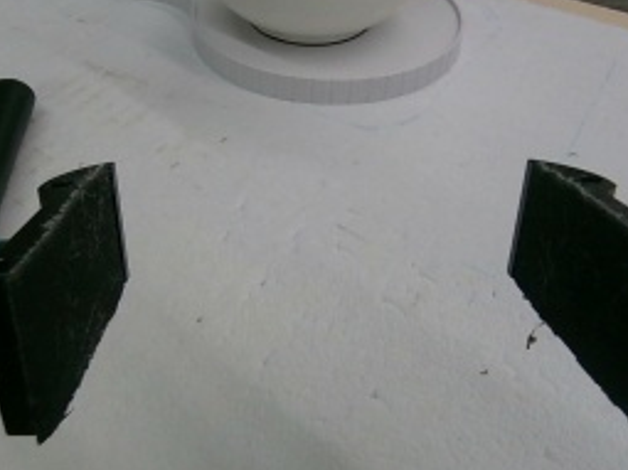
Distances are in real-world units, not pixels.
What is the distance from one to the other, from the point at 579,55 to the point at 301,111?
0.597 ft

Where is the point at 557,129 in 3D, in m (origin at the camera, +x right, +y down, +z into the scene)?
(0.123, -0.054, 0.280)

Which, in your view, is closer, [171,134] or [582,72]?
[171,134]

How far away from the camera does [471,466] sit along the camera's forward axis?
16.1 centimetres

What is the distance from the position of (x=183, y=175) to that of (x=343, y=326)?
105mm

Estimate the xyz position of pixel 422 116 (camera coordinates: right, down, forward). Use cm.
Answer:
(5.6, -6.1, 28.2)

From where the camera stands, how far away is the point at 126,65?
0.305 metres

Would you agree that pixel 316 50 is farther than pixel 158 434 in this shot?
Yes

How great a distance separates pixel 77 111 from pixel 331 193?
5.64 inches

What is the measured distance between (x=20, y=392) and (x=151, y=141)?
0.662 ft

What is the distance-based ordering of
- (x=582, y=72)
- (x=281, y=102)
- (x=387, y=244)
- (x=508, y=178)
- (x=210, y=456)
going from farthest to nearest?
(x=582, y=72) > (x=281, y=102) > (x=508, y=178) > (x=387, y=244) > (x=210, y=456)

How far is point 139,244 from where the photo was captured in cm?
21.2

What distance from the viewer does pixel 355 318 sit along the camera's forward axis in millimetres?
194

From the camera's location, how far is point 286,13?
27.1 centimetres

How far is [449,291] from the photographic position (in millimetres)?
205

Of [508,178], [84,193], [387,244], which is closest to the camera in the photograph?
[84,193]

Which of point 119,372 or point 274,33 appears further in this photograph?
point 274,33

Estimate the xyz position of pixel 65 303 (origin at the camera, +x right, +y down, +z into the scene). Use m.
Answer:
(-0.040, 0.011, 0.083)

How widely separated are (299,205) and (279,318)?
2.31 inches

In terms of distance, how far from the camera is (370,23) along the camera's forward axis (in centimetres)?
29.1

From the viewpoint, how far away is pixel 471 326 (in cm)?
19.5

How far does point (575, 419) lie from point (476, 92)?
0.187 m

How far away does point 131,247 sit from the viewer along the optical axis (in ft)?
0.694
